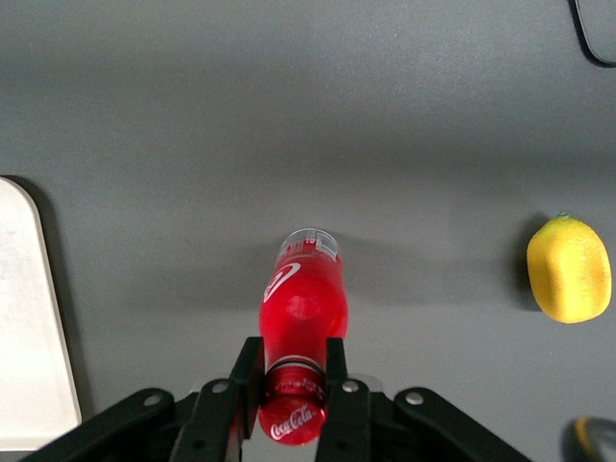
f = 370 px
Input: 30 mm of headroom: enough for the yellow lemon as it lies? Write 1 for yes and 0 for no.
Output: 0
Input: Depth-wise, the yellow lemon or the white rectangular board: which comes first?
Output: Pretty sure it's the yellow lemon.
